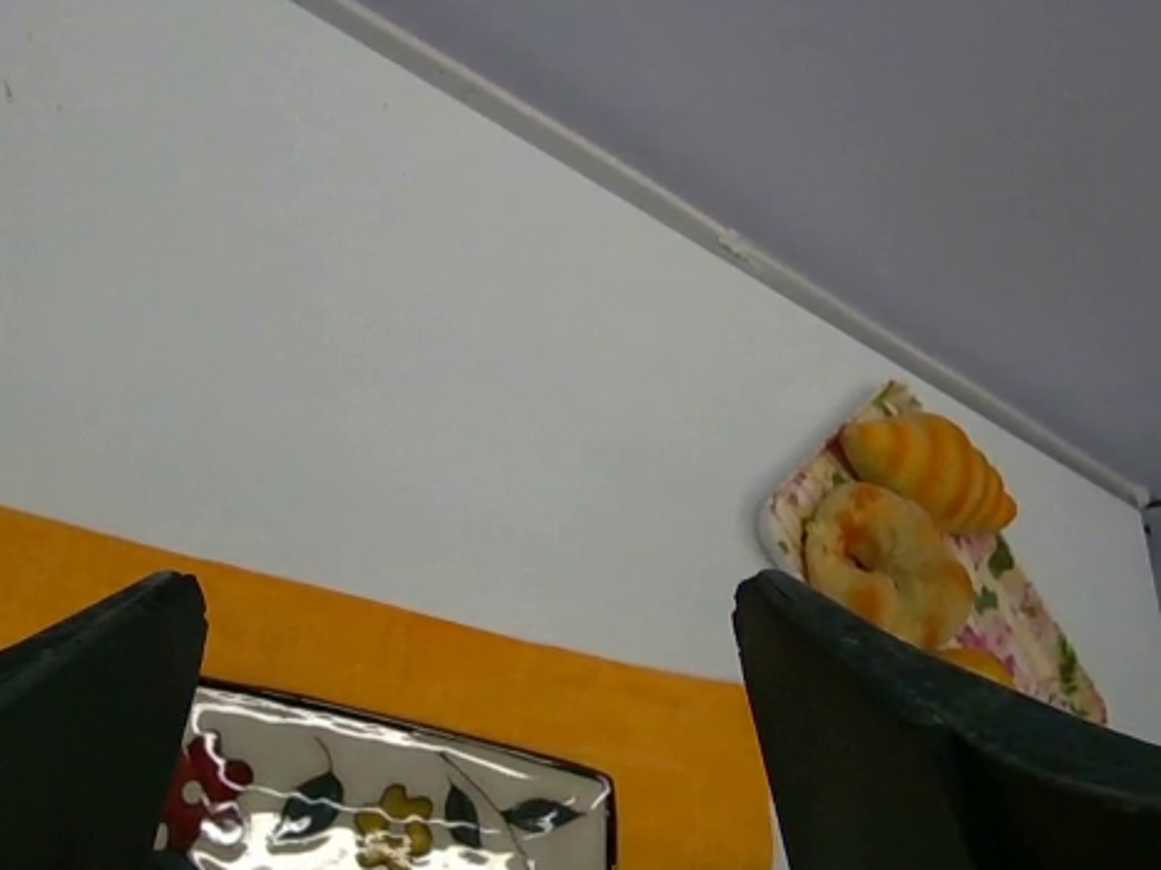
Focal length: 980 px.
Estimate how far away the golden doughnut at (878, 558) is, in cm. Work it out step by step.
Actual span ≈ 10.7 cm
Edge pixels: (814, 516), (970, 608)
Apparent span = √((970 − 814)² + (608 − 516)²) = 181 px
Depth = focal length × actual span ÷ apparent span = 980 × 10.7 ÷ 181 = 57.9 cm
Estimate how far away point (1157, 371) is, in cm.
73.9
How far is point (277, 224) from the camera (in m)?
0.451
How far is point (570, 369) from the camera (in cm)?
52.5
